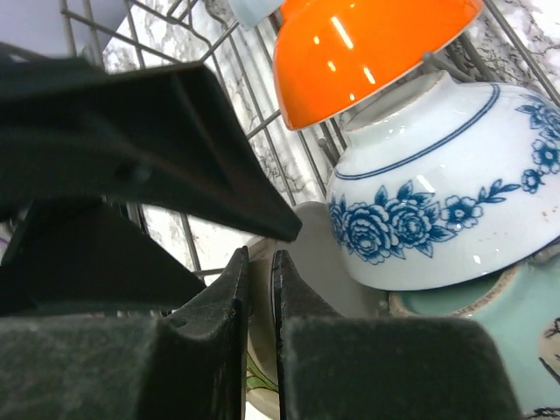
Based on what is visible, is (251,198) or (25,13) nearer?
(251,198)

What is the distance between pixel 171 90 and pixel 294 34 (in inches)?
3.16

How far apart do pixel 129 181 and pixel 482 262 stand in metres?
0.113

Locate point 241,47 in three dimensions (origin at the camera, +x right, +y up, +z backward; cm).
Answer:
(-4.4, 17.7, -36.5)

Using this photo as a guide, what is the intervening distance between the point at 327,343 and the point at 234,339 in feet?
0.198

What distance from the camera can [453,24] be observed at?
0.143m

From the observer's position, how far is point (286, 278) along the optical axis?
10.6 cm

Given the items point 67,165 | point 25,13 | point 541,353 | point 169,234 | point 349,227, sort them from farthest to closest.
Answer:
point 25,13 > point 169,234 > point 349,227 > point 541,353 > point 67,165

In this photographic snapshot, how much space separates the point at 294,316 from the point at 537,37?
0.249 m

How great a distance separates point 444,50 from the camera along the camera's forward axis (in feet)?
0.805

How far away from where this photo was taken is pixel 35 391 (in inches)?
1.16

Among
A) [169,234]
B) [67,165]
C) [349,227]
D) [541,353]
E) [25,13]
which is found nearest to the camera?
[67,165]

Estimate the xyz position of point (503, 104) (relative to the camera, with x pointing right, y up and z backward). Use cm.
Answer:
(7.9, 3.9, -12.2)

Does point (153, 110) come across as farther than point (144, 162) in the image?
Yes

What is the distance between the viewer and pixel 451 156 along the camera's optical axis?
11.8 cm

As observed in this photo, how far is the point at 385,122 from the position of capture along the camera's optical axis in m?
0.139

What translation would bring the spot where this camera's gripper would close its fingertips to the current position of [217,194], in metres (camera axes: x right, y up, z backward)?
(-0.016, 0.026, 0.033)

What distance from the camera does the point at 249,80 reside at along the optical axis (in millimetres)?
356

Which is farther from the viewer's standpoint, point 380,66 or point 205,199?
point 380,66

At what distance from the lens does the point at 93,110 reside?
0.295 ft

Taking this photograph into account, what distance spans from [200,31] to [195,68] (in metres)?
0.328

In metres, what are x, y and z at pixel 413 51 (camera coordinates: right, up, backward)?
(0.056, 0.069, -0.146)

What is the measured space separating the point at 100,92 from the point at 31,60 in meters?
0.016

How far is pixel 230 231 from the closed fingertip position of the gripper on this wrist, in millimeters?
218

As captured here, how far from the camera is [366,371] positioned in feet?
0.099

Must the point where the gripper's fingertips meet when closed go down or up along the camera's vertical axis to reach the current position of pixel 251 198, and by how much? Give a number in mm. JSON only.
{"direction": "up", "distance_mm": 25}

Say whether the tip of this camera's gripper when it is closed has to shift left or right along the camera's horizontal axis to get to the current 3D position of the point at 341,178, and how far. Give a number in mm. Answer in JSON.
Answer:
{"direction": "right", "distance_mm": 31}
